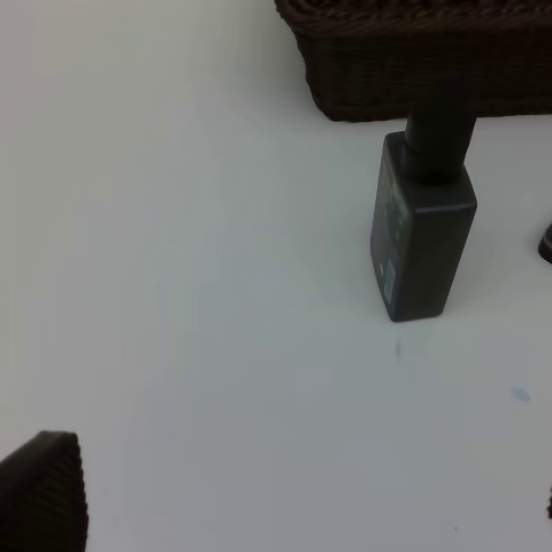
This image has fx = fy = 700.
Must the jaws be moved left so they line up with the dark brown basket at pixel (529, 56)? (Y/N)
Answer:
N
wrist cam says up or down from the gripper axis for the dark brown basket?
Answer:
Up
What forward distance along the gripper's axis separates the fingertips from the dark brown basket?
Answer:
About 15.1 inches
